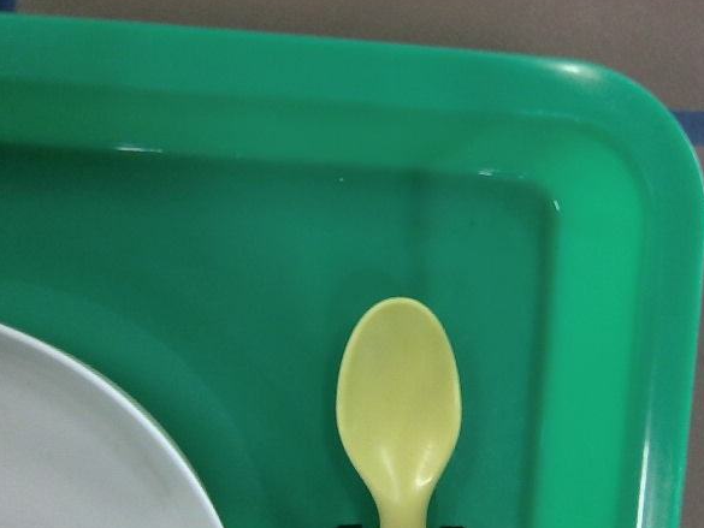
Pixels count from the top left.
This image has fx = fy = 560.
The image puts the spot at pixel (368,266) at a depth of 6.2in.
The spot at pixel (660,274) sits 5.2in from the camera.
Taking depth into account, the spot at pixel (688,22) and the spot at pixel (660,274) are 3.1in apart.
